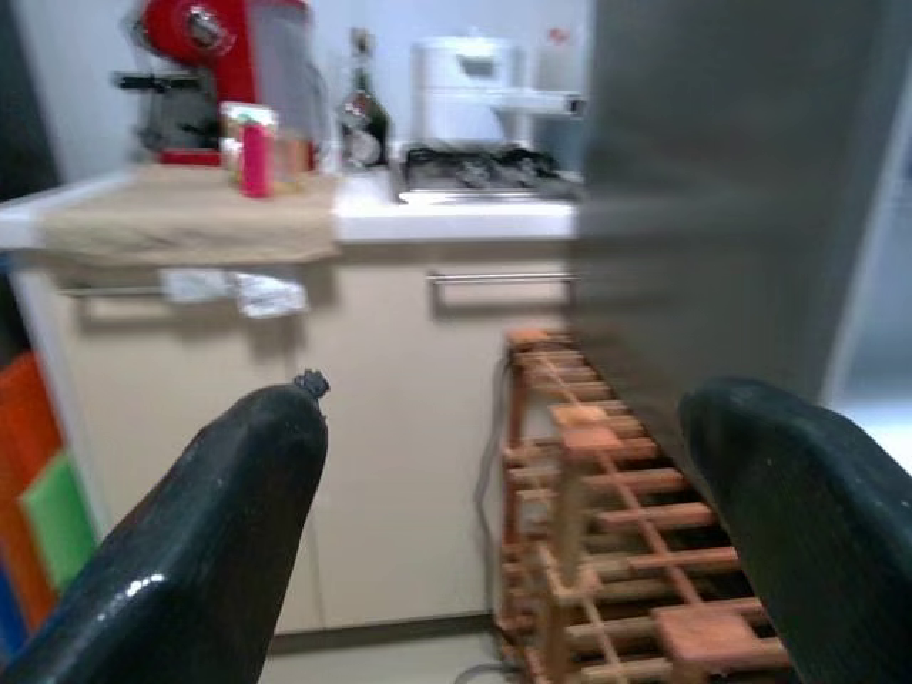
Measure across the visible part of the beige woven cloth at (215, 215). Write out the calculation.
Real span ≈ 31.6 cm
Opposite edges: (44, 215), (332, 215)
Span in pixels = 332 - 44 = 288 px
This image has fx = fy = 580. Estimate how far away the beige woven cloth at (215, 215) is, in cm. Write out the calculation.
Distance from the camera = focal length · real span / span in pixels = 580 · 31.6 / 288 = 63.6 cm
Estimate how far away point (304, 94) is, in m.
0.997
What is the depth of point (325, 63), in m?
1.060
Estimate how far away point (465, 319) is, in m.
0.765
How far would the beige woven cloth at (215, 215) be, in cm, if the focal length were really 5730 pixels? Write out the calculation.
Distance from the camera = focal length · real span / span in pixels = 5730 · 31.6 / 288 = 628.7 cm
